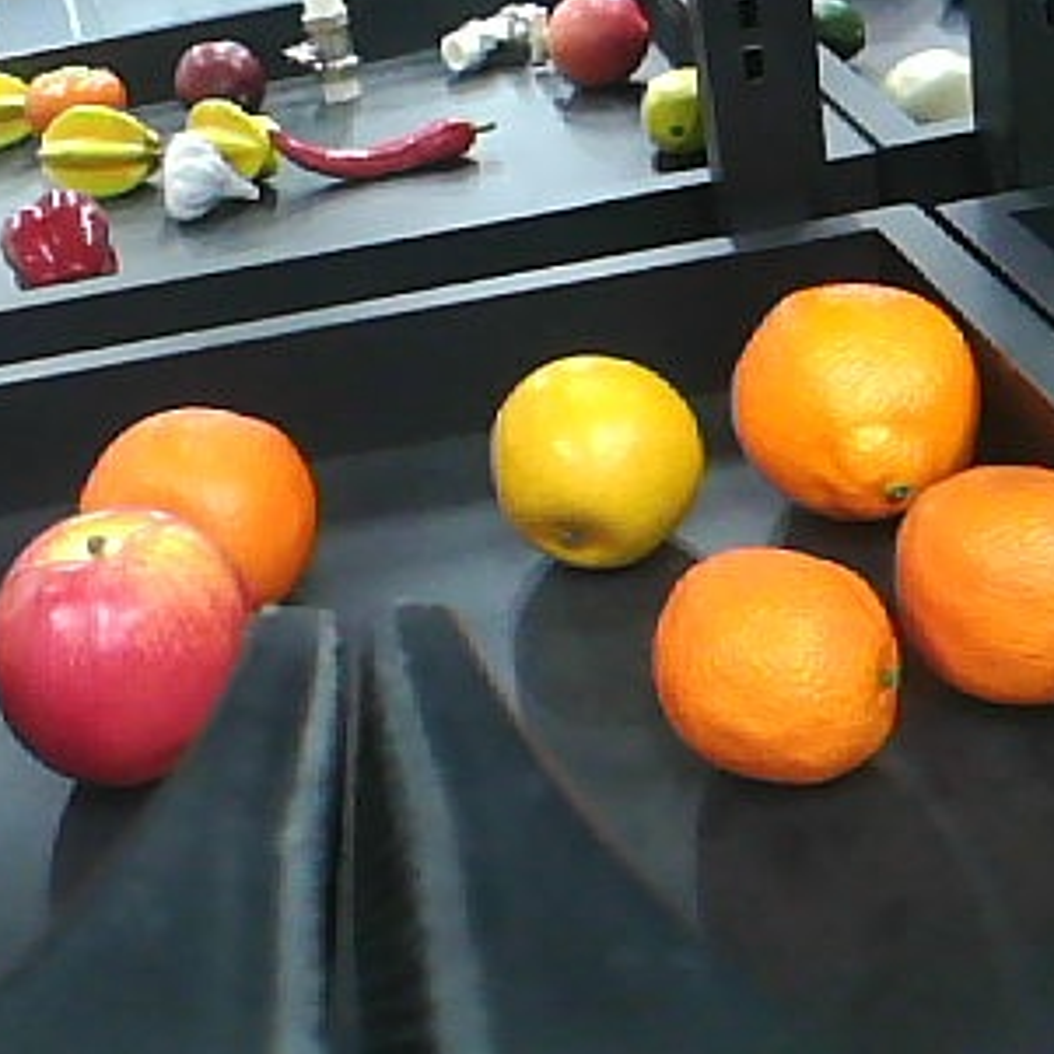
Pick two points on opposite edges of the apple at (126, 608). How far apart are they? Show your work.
Actual size ≈ 9.5 cm
Endpoints: (49, 764), (173, 516)
Apparent size = sqrt((173 - 49)^2 + (764 - 516)^2) = 277 px
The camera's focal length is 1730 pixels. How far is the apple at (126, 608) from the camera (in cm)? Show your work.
Depth = focal length * actual size / apparent size = 1730 * 9.5 / 277 = 59.3 cm
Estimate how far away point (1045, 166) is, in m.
0.829
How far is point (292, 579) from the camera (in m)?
0.710
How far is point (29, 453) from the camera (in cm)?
85.2
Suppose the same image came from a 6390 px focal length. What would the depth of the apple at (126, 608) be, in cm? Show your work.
Depth = focal length * actual size / apparent size = 6390 * 9.5 / 277 = 219.2 cm
